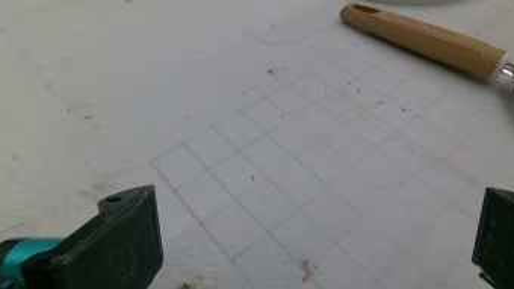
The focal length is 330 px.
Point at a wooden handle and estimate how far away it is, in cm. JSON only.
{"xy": [452, 49], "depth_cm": 21.5}
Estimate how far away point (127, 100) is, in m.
0.198
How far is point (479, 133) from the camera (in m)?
0.191
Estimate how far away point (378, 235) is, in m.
0.150
